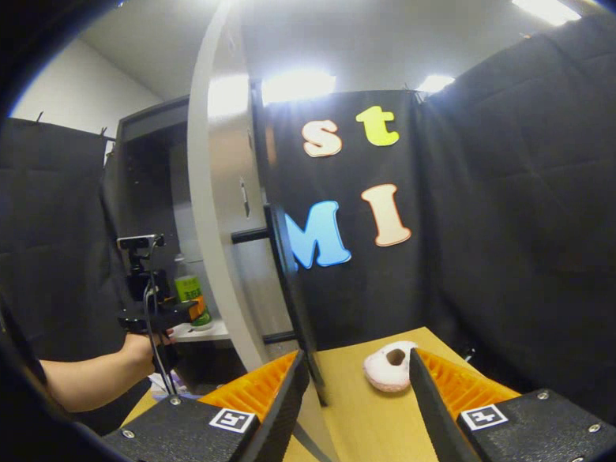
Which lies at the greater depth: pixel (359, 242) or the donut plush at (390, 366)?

pixel (359, 242)

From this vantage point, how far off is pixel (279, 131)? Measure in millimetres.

1207

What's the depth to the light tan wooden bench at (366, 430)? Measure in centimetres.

41.1

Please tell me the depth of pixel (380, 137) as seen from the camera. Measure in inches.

45.9

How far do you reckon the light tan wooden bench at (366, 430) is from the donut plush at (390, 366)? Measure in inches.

8.6

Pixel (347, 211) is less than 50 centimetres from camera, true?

No.

